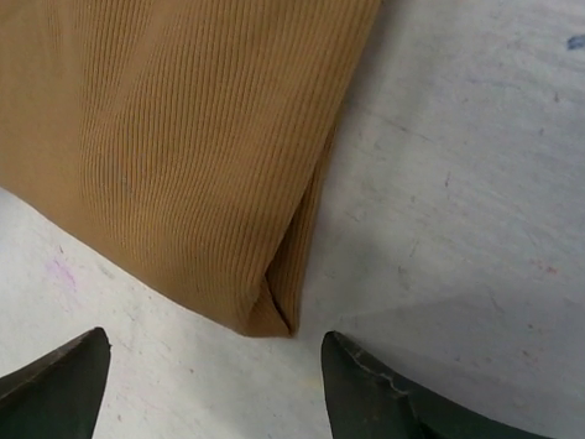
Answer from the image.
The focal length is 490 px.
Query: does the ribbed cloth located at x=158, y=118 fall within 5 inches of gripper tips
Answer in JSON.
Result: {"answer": true}
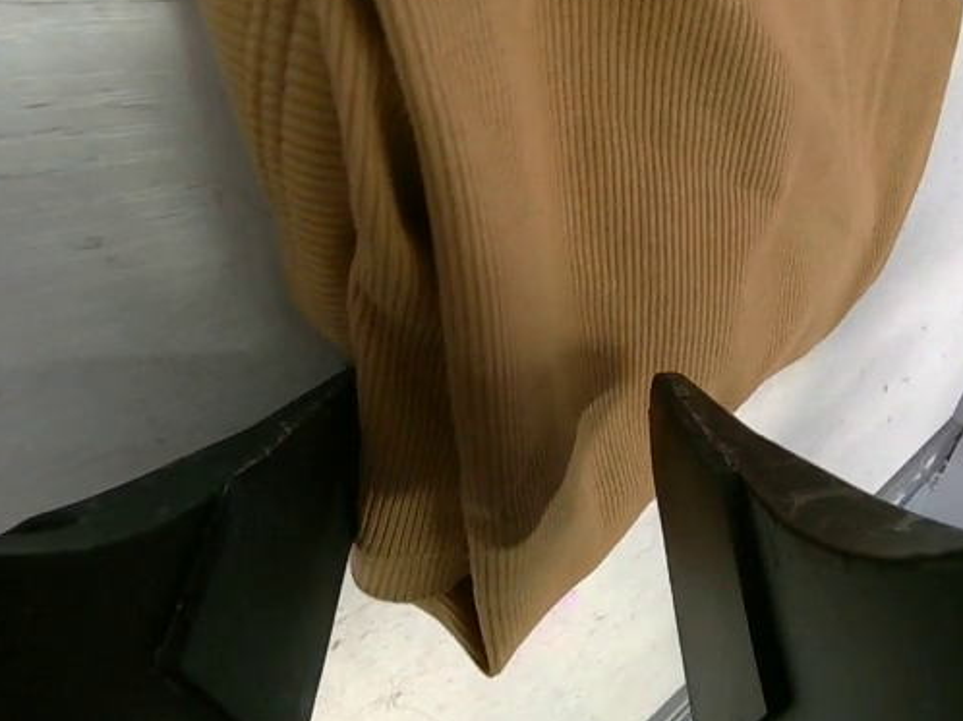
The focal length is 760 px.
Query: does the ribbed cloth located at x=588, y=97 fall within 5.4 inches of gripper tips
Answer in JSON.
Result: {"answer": true}
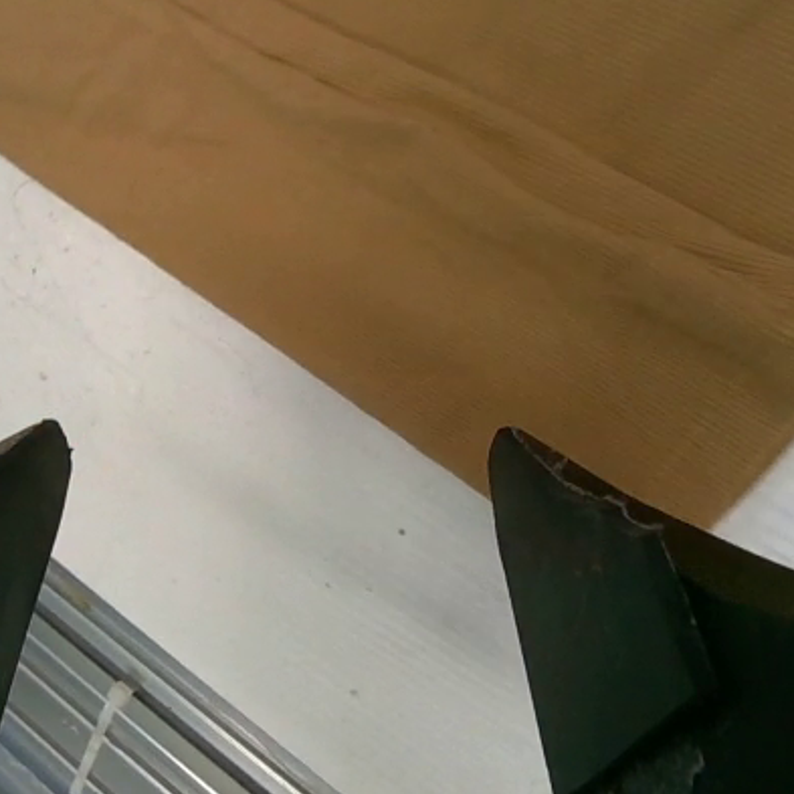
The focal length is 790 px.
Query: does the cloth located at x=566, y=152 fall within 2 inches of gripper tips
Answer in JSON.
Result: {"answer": false}
